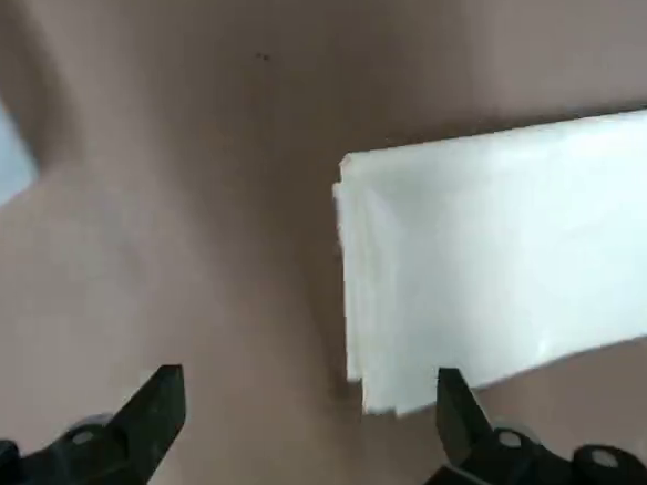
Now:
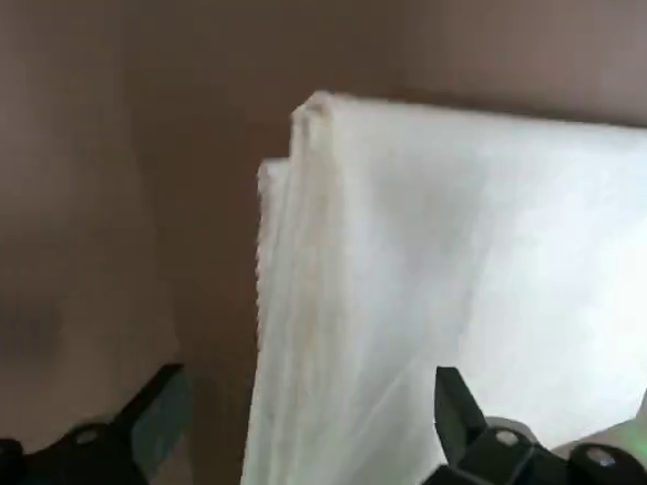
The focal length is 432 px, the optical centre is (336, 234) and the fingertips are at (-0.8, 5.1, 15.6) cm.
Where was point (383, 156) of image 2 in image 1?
[393, 183]
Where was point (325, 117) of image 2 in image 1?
[353, 167]
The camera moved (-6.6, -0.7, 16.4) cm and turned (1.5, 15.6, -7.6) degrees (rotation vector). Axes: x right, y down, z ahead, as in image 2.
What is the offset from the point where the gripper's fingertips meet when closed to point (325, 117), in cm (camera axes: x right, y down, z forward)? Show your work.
Same point in image 1: (353, 167)
Lens distortion: small
With the camera's turn undone = (353, 167) rotated by (-1.5, -15.6, 7.6) degrees = (242, 172)
Parallax in x = 242 − 325 = -83 px
Pixels from centre = 242 − 336 = -94 px
Depth = (focal length × move right − pixels from centre × move ahead) / parallax = (432 × (-6.6) − (-94) × 16.4) / (-83) = (-2851.2 − (-1541.6)) / (-83) = -1309.6 / (-83) = 15.8 cm
Right of the camera = (x − centre x) × depth / focal length = (325 − 336) × 15.8 / 432 = -0.4 cm
Down from the camera = (y − centre y) × depth / focal length = (117 − 234) × 15.8 / 432 = -4.3 cm
From the fingertips = (right, down, depth) − fingertips = (-0.4, -4.3, 15.8) − (-0.8, 5.1, 15.6) = (0.4, -9.4, 0.2) cm
Would the fingertips close on that exact spot? no
